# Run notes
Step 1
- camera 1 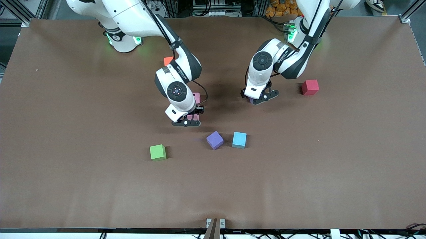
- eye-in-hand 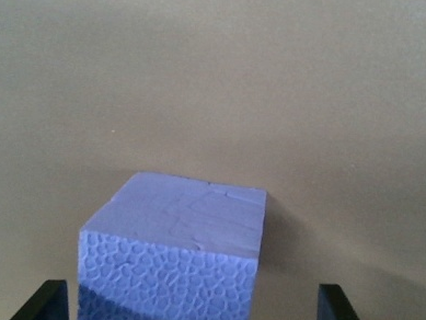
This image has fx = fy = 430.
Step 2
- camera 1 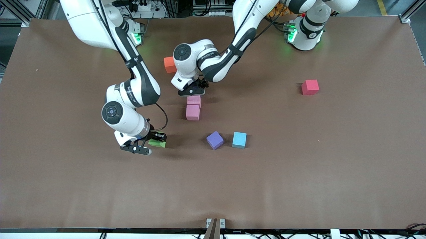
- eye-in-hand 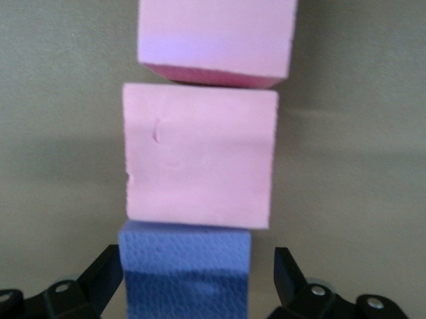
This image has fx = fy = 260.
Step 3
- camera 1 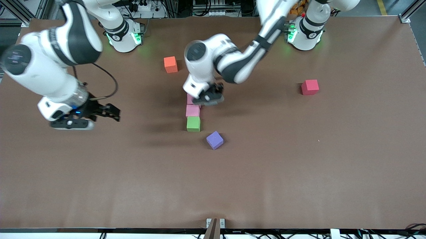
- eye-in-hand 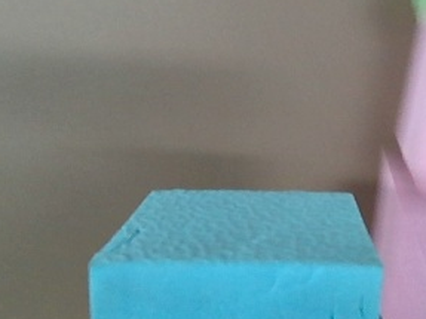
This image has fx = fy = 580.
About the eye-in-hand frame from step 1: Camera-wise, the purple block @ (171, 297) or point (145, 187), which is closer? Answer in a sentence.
Comparing the purple block @ (171, 297) and point (145, 187), the smaller distance from the camera belongs to the purple block @ (171, 297).
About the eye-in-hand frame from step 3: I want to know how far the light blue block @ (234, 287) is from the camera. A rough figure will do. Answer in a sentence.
The light blue block @ (234, 287) has a depth from the camera of 0.12 metres.
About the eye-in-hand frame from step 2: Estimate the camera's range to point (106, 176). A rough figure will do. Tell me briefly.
The distance between the lens and point (106, 176) is 0.17 metres.
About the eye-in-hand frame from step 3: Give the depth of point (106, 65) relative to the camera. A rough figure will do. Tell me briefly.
Along the camera's viewing axis, point (106, 65) is 0.28 metres out.
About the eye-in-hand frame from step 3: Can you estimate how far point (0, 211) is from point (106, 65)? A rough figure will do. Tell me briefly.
From point (106, 65) to point (0, 211) it is 0.10 metres.
